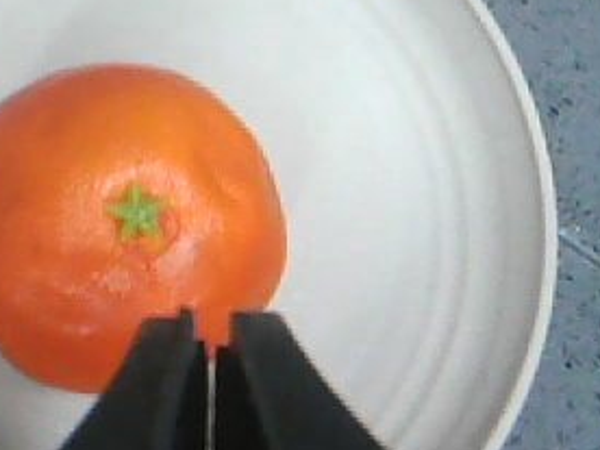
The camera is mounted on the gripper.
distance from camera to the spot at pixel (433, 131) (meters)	0.282
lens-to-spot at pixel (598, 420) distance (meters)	0.280
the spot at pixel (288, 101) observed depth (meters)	0.279
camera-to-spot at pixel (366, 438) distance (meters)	0.093
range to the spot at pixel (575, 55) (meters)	0.307
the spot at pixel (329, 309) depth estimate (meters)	0.267
